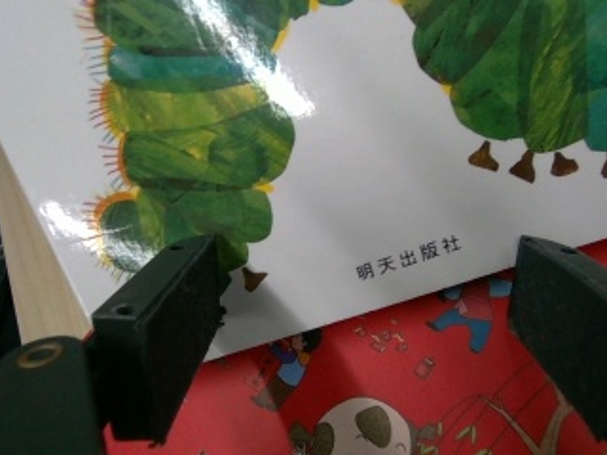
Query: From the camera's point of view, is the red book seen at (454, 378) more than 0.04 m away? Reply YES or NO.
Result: YES
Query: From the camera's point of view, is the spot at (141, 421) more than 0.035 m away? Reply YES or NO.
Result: YES
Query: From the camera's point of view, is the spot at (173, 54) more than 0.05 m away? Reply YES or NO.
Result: YES
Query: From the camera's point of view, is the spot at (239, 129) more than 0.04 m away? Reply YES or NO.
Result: YES
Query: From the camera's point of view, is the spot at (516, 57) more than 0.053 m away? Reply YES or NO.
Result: YES
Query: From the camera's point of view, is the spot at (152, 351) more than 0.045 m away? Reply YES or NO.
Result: YES
